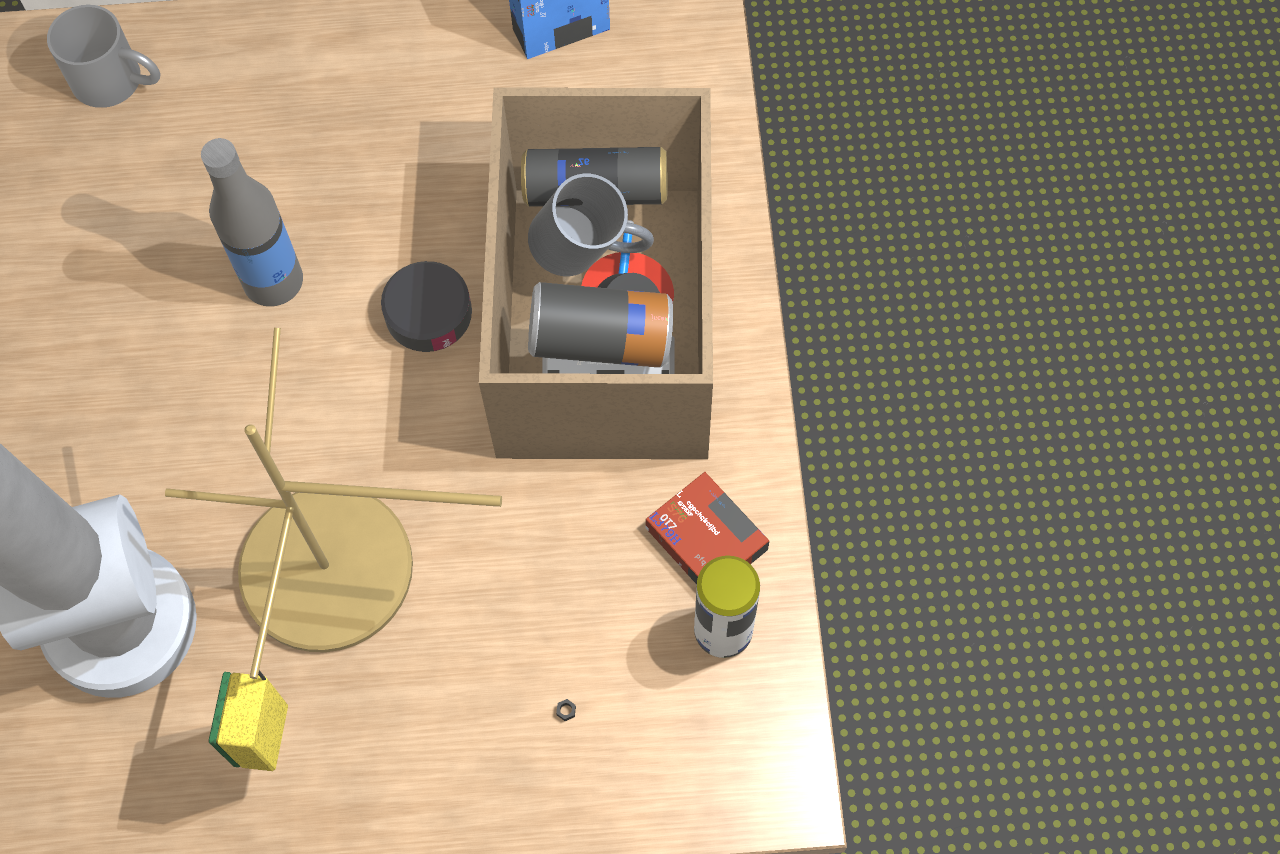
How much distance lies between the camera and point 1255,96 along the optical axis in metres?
2.602

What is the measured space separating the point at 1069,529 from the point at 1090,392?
0.208 meters

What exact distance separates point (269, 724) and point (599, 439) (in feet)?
1.282

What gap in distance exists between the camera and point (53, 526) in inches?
50.04

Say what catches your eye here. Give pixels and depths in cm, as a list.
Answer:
- box (704, 527): 157.8 cm

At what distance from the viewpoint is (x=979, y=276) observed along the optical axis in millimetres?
2486

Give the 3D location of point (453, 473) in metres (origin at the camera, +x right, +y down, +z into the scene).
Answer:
(-0.175, 0.044, 1.631)

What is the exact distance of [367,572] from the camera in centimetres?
157.8

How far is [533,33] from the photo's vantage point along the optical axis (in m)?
1.780

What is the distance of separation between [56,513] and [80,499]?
361 millimetres

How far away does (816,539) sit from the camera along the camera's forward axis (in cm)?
233.0

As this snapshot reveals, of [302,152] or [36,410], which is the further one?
[302,152]

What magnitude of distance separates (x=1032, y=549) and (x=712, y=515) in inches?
34.40

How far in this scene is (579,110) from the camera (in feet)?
5.304

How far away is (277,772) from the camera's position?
1520 millimetres

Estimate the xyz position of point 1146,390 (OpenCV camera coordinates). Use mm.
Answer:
(704, -51, 2412)

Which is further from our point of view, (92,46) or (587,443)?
(92,46)

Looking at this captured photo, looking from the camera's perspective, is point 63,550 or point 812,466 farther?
point 812,466
